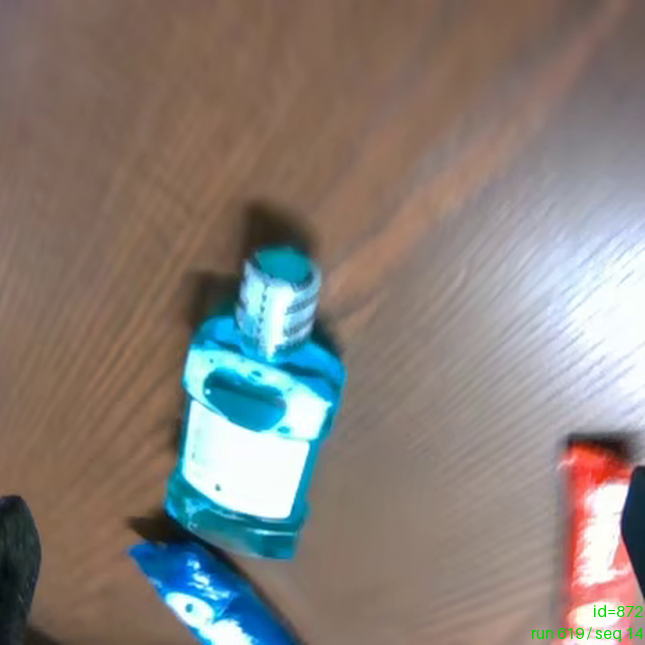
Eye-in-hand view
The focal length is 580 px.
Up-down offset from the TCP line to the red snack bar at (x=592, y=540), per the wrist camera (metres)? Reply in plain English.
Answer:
The up/down move of the end effector in its own frame that lines it up with the red snack bar at (x=592, y=540) is 0.133 metres down.
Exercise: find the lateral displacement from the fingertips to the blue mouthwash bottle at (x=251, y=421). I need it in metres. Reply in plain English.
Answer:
In the left-right direction, the blue mouthwash bottle at (x=251, y=421) is displaced from the claw by 0.029 metres to the left.
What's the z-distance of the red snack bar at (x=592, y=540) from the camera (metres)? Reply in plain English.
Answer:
The red snack bar at (x=592, y=540) sits 0.268 metres from the camera.
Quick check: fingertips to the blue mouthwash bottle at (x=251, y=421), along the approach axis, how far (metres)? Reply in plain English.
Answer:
The axial distance from the jaws to the blue mouthwash bottle at (x=251, y=421) is 0.145 metres.
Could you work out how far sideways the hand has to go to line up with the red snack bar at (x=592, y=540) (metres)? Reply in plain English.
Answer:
The sideways correction needed to align the end effector with the red snack bar at (x=592, y=540) is 0.128 metres to the right.
